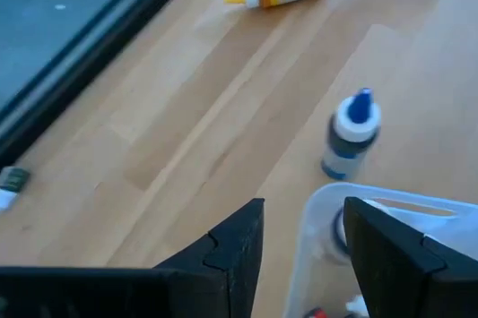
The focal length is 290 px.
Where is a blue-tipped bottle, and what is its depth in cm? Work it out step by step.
Pixel: (354, 120)
Opposite edges: (330, 122), (371, 145)
Size in pixels = √((371 − 330)² + (145 − 122)²) = 47 px
Real size ≈ 3.3 cm
Distance = focal length × real size ÷ size in pixels = 290 × 3.3 ÷ 47 = 20.4 cm
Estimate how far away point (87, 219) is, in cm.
28.0
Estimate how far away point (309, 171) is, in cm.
27.5
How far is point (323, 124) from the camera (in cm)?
29.1
